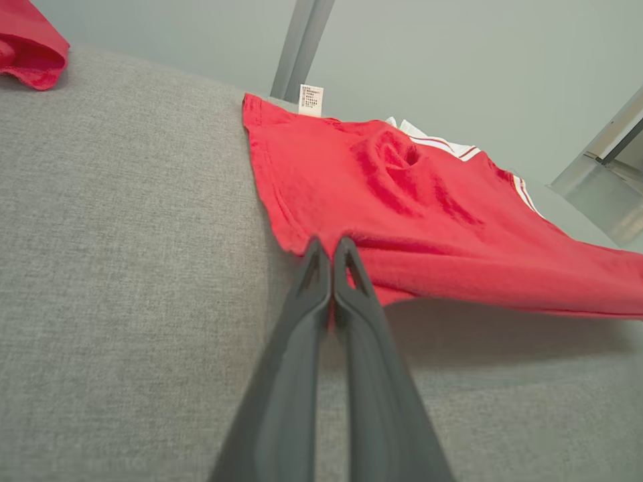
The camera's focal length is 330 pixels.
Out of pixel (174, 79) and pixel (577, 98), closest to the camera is pixel (174, 79).
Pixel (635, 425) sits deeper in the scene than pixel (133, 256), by 7.6cm.
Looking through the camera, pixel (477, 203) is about 34.3cm away.
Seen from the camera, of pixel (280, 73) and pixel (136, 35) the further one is pixel (280, 73).
